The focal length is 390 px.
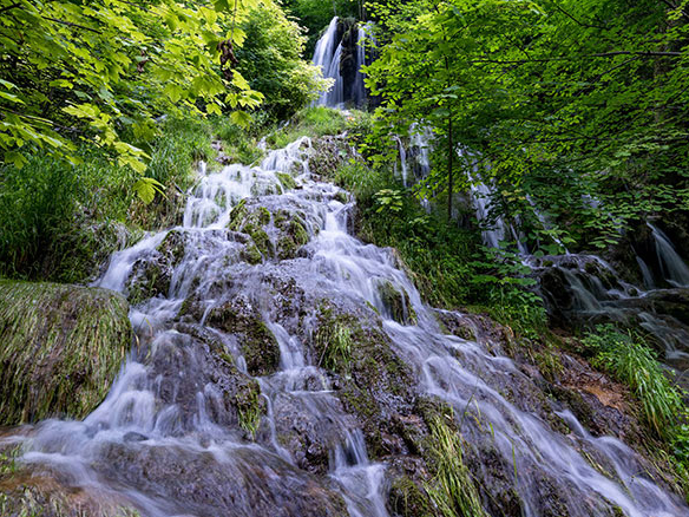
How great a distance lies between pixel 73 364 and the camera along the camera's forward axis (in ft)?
9.96

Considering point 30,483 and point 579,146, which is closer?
point 30,483

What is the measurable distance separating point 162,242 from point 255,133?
20.4 ft

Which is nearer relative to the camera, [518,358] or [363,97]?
[518,358]

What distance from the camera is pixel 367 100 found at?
1562 centimetres

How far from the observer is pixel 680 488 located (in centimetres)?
284

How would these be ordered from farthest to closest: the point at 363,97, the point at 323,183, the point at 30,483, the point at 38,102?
1. the point at 363,97
2. the point at 323,183
3. the point at 38,102
4. the point at 30,483

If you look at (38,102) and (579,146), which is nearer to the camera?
(38,102)

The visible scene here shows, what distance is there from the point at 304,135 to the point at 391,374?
7807 mm

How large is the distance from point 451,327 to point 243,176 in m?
5.04

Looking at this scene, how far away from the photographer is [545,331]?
5189mm

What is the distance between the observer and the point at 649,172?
674 centimetres

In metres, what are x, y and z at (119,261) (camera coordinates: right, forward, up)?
(-2.66, 4.80, -0.04)

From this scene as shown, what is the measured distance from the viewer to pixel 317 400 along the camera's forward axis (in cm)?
319

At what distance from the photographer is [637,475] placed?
2.90m

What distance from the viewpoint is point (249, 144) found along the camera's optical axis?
9.33 meters

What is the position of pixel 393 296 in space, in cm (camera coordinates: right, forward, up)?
(63, 477, -48)

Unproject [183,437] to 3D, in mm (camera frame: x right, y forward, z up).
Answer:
(-1119, 2777, -1262)

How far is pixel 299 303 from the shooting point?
4.19 m

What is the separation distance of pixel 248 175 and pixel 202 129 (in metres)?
2.49

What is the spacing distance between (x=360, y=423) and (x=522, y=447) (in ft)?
4.16

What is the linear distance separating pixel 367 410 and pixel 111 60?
123 inches

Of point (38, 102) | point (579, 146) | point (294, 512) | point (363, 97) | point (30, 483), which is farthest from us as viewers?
point (363, 97)
